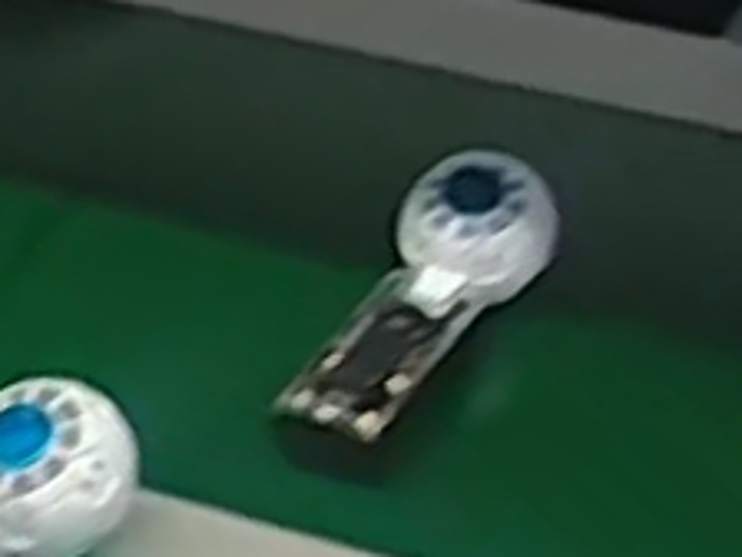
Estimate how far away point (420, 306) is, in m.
0.758
